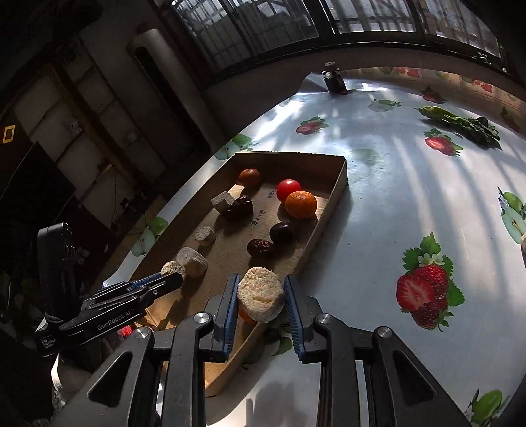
If a vertical line swept across the image from left to right, which would it hit last: the beige chunk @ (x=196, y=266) or the red tomato @ (x=287, y=186)? The red tomato.
If this photo were mirrored horizontally, would the beige chunk appear to the right or left of the red tomato @ (x=287, y=186)? Right.
